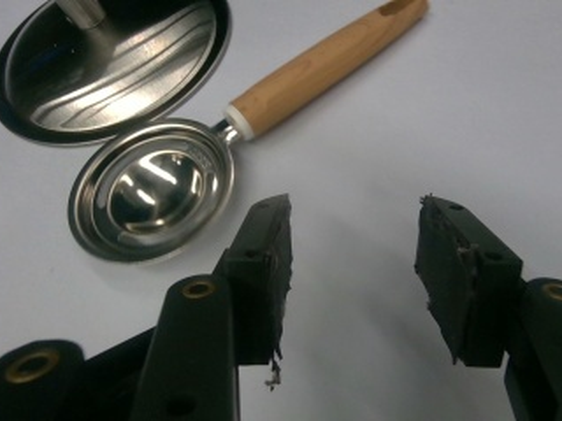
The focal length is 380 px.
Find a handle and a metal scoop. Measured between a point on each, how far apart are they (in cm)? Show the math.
Handle: pixel (318, 67), depth ≈ 17.8 cm
Metal scoop: pixel (153, 183), depth ≈ 16.9 cm
Offset in the image plane ≈ 9.2 cm
Depth offset = 17.8 − 16.9 = 0.9 cm
Total distance = √(offset in the image plane² + depth offset²) = √(9.2² + 0.9²) = 9.2 cm
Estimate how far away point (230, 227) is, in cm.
16.8
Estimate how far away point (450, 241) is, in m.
0.084
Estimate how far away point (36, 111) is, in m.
0.211
